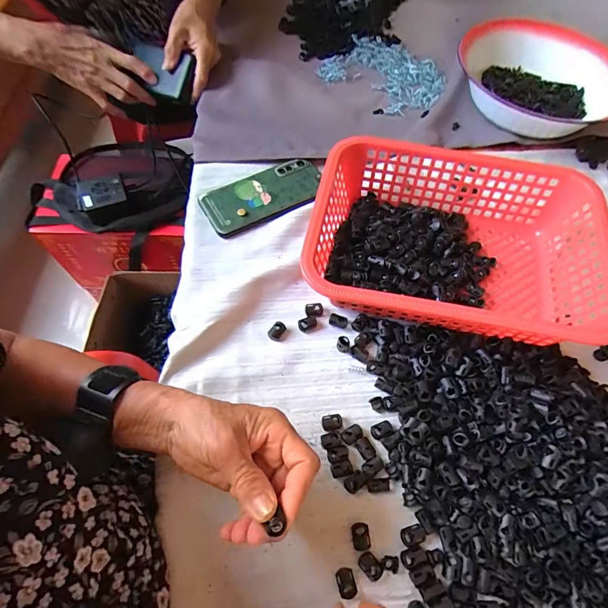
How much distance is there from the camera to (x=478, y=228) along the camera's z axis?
0.48 meters

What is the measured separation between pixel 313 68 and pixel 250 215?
30.3 centimetres

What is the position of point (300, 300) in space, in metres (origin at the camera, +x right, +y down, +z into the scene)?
(-0.003, -0.003, 0.433)

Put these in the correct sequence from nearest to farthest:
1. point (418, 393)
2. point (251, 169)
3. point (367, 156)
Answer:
point (418, 393) < point (367, 156) < point (251, 169)

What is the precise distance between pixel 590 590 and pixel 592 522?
0.161ft

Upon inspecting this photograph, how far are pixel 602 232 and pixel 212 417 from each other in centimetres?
41.1

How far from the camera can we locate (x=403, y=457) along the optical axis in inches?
13.58

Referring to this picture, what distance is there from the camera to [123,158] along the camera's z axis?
78.8 centimetres

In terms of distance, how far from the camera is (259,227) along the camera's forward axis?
47.2 cm

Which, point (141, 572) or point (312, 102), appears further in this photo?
point (312, 102)

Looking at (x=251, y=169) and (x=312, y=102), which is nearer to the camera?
(x=251, y=169)

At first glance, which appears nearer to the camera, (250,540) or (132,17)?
(250,540)

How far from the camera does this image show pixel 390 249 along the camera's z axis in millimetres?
407

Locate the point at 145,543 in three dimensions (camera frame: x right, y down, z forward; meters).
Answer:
(-0.116, 0.177, 0.282)

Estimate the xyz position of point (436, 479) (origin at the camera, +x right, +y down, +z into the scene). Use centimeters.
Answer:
(11.8, 15.5, 33.0)

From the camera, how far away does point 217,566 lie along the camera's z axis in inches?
12.16

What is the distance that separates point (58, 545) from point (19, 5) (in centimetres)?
69.6

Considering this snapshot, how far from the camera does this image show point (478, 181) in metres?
0.44

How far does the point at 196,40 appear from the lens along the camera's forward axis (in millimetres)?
547

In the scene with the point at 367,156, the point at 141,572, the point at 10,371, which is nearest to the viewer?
the point at 141,572

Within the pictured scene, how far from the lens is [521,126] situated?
53.4 cm

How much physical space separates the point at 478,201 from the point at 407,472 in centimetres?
32.8

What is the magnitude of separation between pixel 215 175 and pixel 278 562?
438 millimetres
